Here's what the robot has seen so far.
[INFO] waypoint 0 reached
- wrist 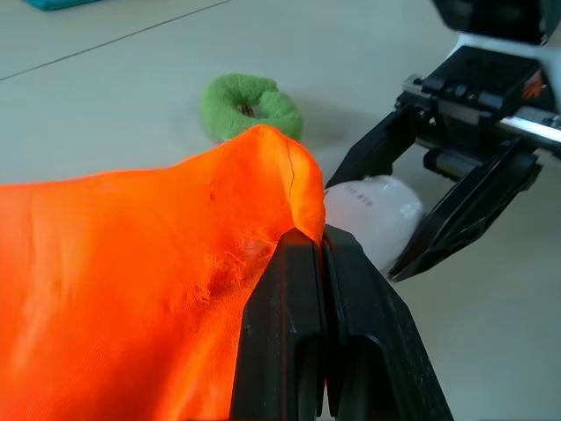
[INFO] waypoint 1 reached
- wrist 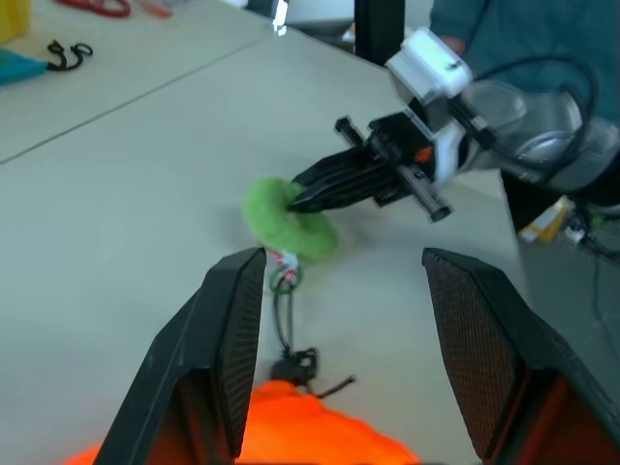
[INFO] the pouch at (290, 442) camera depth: 6 inches
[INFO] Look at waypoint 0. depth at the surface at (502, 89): 5 inches
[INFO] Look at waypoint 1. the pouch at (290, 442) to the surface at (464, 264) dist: 4 inches
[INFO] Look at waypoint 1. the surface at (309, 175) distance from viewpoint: 10 inches
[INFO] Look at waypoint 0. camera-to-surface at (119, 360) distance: 4 inches
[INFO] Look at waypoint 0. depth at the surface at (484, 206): 5 inches
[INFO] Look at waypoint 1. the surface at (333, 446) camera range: 6 inches
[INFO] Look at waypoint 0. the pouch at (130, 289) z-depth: 4 inches
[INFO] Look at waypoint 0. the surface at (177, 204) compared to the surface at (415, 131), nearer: the surface at (177, 204)
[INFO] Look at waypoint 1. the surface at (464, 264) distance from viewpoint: 3 inches
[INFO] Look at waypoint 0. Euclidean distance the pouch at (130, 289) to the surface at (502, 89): 6 inches
